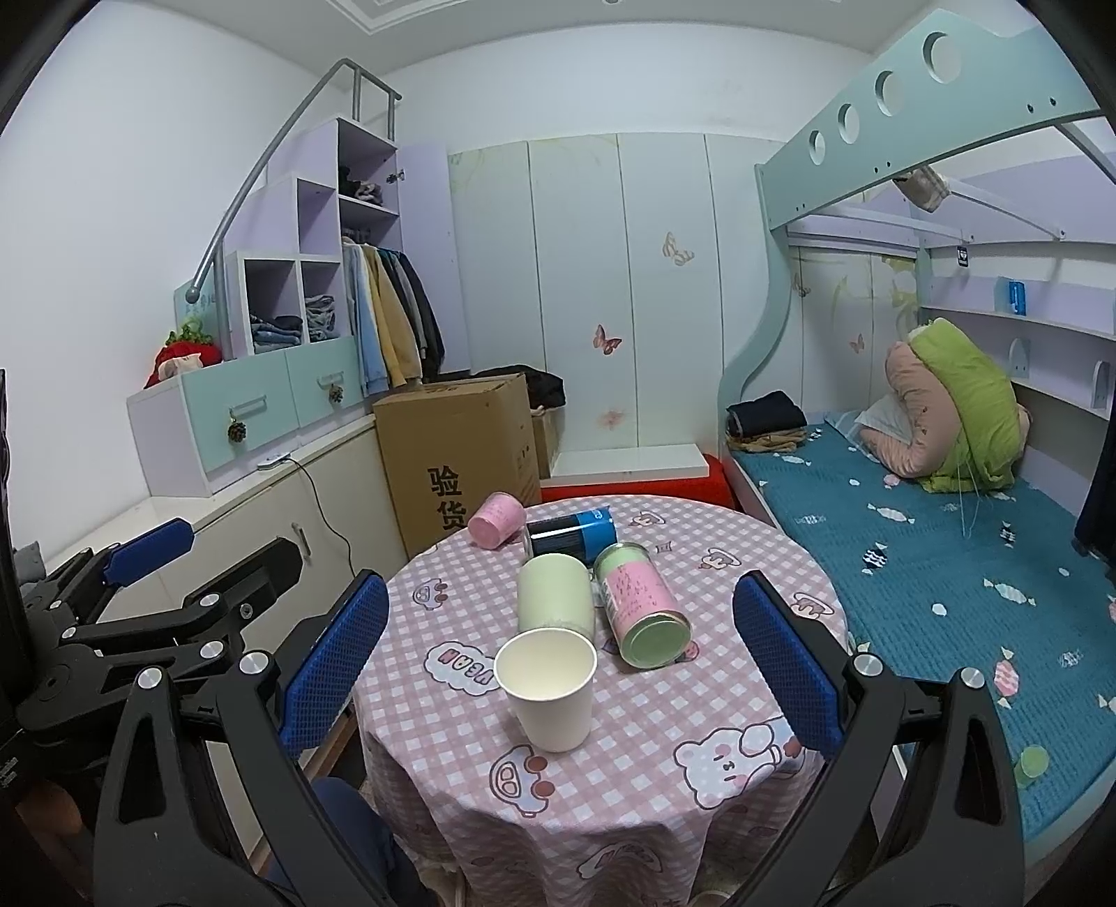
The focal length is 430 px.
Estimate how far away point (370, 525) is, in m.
1.283
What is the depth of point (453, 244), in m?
1.710
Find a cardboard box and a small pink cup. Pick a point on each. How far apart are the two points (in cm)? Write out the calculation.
Cardboard box: pixel (544, 423), depth ≈ 169.0 cm
Small pink cup: pixel (501, 515), depth ≈ 61.8 cm
Offset in the image plane ≈ 20.8 cm
Depth offset = 169.0 − 61.8 = 107.2 cm
Total distance = √(offset in the image plane² + depth offset²) = √(20.8² + 107.2²) = 109.2 cm
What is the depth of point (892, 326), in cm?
158.7
